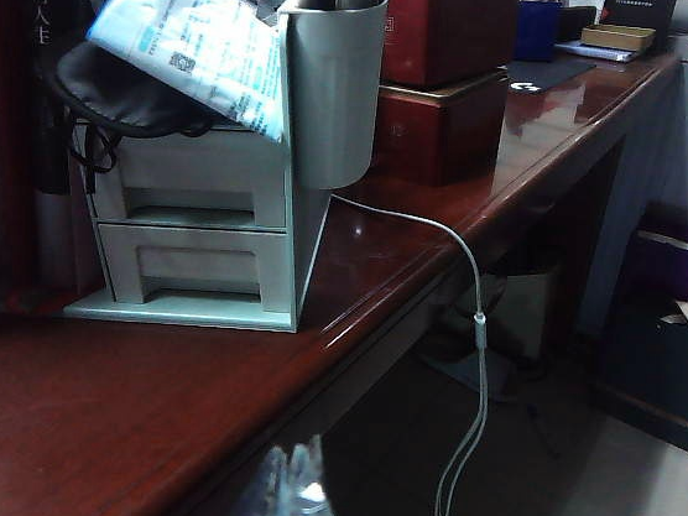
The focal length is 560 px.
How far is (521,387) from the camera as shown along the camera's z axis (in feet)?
4.582

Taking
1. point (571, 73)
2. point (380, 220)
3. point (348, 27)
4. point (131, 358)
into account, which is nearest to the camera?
point (348, 27)

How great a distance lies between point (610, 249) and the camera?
1.445 meters

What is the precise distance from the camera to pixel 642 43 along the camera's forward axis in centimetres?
110.8

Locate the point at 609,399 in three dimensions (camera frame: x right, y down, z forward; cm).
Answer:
(60.7, 32.2, 131.3)

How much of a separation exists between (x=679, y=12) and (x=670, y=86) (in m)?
0.164

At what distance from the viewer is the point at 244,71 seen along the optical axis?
28.4cm

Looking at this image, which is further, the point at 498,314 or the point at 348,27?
the point at 498,314

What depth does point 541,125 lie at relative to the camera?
730mm

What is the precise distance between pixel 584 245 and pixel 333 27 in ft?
4.218

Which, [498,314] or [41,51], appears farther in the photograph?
[498,314]

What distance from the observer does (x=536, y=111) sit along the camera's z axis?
30.98 inches

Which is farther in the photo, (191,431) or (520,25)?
(520,25)

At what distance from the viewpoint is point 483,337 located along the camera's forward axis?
0.487 metres

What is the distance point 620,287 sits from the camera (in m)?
1.327

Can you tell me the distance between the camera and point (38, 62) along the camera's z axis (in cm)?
28.3

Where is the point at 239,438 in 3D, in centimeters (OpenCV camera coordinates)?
(-5.3, 9.2, 28.8)

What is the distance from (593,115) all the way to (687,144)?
641 millimetres

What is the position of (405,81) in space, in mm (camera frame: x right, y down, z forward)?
(58, -166, 526)

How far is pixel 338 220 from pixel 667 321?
98.8 cm

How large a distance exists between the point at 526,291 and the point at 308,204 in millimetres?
1129

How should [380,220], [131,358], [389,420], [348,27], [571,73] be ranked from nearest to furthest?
[348,27] < [131,358] < [380,220] < [571,73] < [389,420]

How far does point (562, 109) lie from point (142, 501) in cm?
74.2
